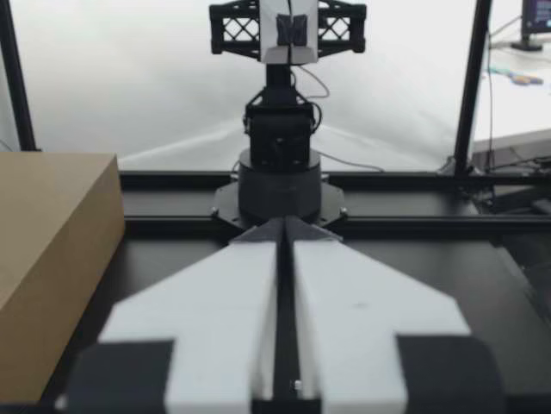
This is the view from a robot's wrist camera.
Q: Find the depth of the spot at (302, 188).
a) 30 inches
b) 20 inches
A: a)
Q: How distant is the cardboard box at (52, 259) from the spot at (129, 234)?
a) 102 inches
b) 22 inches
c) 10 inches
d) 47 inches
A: c)
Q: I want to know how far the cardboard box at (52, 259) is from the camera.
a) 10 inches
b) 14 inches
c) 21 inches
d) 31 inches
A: c)
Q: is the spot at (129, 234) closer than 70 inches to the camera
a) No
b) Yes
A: b)
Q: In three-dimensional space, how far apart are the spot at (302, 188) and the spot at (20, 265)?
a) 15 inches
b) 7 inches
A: a)
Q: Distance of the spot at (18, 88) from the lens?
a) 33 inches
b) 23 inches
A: a)
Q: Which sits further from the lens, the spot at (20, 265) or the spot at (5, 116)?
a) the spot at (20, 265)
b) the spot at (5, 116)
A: b)
